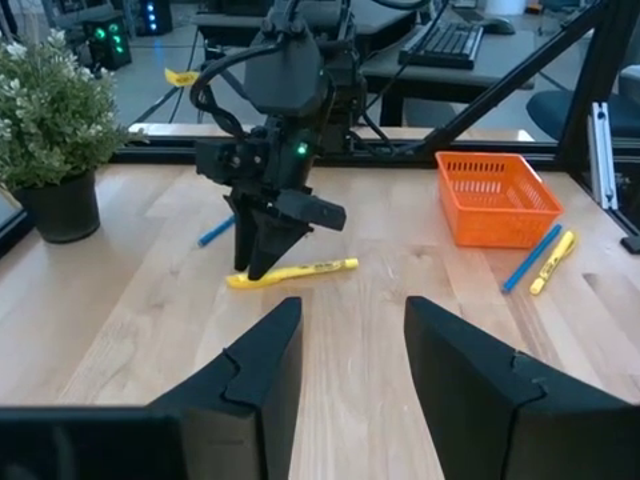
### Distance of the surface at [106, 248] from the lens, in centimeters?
About 48.6 cm.

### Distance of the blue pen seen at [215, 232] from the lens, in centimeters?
About 50.9 cm.

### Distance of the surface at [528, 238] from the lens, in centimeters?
About 47.6 cm.

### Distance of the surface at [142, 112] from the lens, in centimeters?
About 312.1 cm.

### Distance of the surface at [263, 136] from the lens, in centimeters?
About 40.5 cm.

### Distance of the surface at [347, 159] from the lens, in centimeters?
About 66.0 cm.

